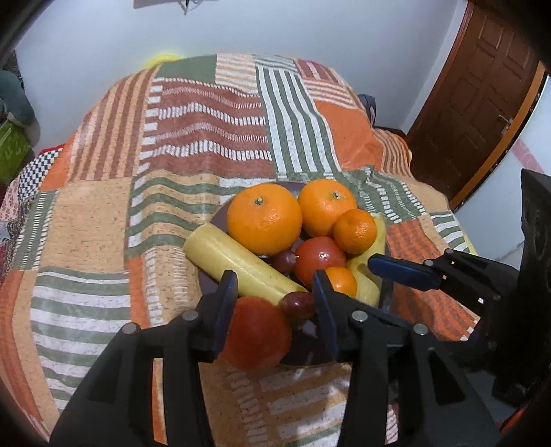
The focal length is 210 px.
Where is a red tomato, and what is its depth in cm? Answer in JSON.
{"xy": [316, 253], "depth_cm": 16.8}
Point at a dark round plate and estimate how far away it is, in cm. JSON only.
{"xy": [307, 348], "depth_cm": 14.4}
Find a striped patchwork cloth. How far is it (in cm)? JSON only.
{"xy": [98, 221], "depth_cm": 17.5}
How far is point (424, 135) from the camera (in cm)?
153.9
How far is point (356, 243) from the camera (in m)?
0.161
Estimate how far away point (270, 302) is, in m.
0.130
